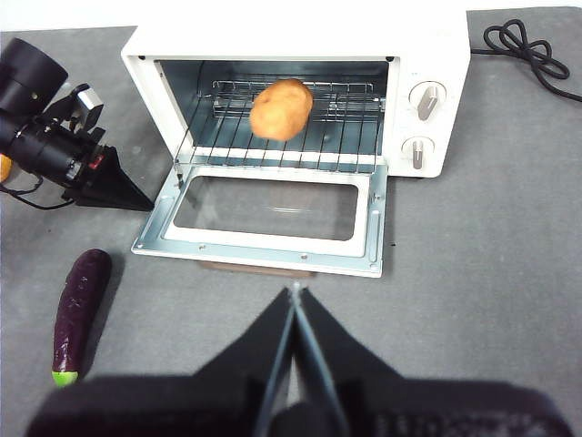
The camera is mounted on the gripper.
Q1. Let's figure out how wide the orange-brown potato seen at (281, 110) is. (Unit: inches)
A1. My estimate is 2.7 in.

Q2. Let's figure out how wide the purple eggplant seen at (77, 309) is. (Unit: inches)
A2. My estimate is 1.5 in.

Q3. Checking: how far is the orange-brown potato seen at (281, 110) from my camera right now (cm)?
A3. Looks like 47.7 cm.

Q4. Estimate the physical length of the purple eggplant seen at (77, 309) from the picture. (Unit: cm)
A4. It's about 15.3 cm long.

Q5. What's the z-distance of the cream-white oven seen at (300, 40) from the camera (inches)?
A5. 16.5 in, roughly.

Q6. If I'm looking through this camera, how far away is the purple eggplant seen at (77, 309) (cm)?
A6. Around 45.0 cm.

